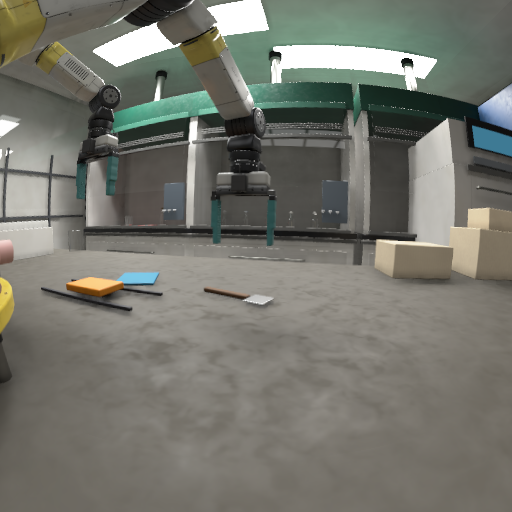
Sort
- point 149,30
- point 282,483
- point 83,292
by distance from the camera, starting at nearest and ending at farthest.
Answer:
point 282,483, point 83,292, point 149,30

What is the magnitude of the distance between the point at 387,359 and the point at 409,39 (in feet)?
10.14

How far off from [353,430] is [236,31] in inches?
118.33

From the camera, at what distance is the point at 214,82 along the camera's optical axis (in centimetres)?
41.2

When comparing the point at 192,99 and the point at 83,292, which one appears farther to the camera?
the point at 192,99

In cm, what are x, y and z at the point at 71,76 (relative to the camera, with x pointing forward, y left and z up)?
(41.3, 45.1, 43.8)

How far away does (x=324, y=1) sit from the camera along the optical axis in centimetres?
143.8

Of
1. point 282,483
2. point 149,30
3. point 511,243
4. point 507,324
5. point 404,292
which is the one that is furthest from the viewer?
point 149,30

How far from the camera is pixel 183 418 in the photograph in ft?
0.66

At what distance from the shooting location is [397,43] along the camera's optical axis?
5.954 ft

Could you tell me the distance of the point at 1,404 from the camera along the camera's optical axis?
0.470 ft

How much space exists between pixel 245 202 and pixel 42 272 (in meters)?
2.46

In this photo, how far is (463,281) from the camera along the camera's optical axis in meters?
0.74

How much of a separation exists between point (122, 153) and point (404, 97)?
9.573 feet

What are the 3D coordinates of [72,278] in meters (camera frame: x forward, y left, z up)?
(0.692, 0.591, -0.073)

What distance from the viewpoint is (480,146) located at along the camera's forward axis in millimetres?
1156

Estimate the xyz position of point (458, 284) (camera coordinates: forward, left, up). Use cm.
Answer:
(70.1, -69.5, -9.8)

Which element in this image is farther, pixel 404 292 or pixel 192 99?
pixel 192 99

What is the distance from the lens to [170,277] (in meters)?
0.78

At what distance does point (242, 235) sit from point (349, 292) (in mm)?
1704

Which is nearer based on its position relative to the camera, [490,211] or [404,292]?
[404,292]

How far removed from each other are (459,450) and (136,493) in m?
0.26

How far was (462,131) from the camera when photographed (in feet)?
3.95
